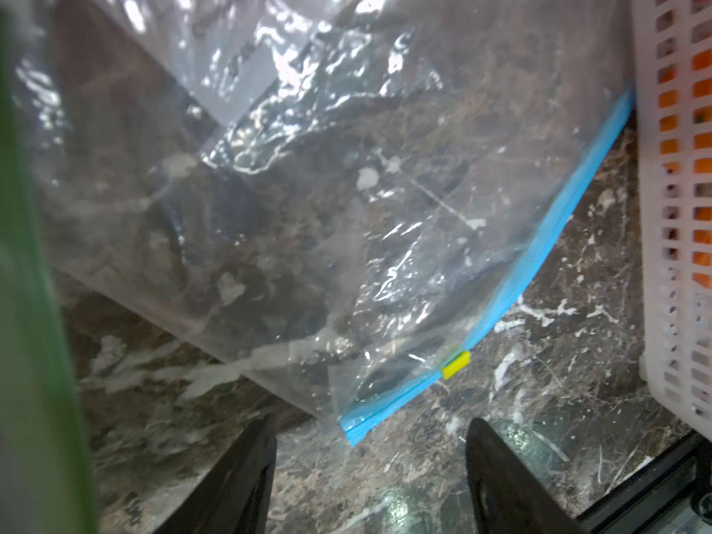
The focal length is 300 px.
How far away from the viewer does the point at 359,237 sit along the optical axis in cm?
11.8

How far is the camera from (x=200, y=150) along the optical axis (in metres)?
0.10

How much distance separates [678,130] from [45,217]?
25.2 cm

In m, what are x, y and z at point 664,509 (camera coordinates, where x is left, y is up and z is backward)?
(-0.244, -0.179, -0.228)

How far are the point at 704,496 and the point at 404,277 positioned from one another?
1.034 ft

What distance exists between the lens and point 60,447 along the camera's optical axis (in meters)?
0.09

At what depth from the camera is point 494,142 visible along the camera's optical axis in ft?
0.44

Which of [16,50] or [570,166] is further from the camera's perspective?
[570,166]

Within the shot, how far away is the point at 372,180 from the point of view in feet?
0.38

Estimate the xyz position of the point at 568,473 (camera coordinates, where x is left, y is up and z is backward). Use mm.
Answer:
(-134, -121, -182)

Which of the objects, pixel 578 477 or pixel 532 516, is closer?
pixel 532 516

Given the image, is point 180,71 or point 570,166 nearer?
point 180,71

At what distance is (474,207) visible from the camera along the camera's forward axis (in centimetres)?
13.4

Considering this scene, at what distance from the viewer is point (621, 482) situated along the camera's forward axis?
208 mm

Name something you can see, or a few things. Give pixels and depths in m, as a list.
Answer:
- little yellow slider [455,363]: 0.125 m

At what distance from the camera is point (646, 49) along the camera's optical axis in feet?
0.47

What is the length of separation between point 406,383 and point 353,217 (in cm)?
7.0

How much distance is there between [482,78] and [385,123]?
0.168 ft
